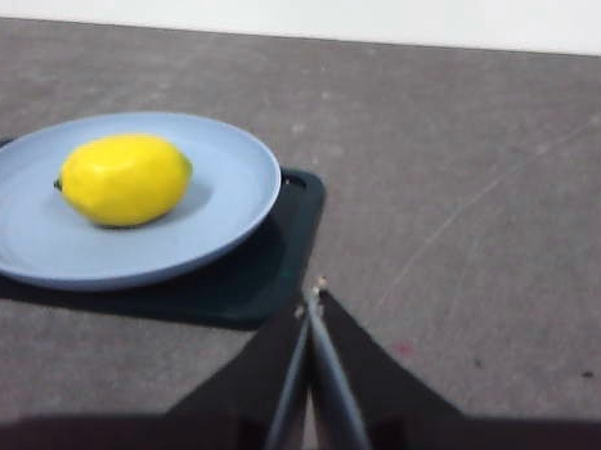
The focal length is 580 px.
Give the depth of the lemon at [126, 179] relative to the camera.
The camera is separated from the lemon at [126, 179] by 13.2 inches.

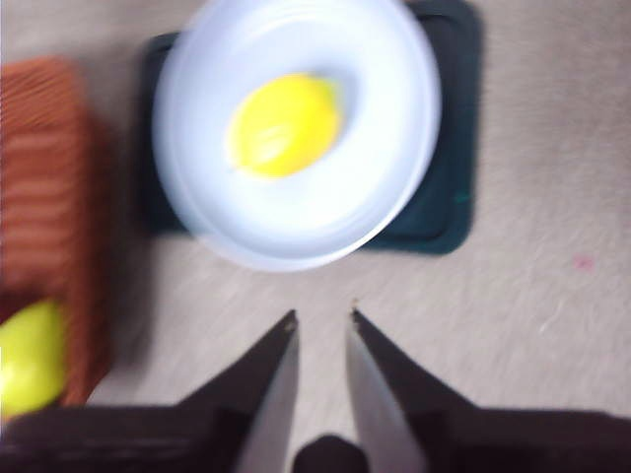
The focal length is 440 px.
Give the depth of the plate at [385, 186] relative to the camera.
The camera is separated from the plate at [385, 186] by 11.0 inches.

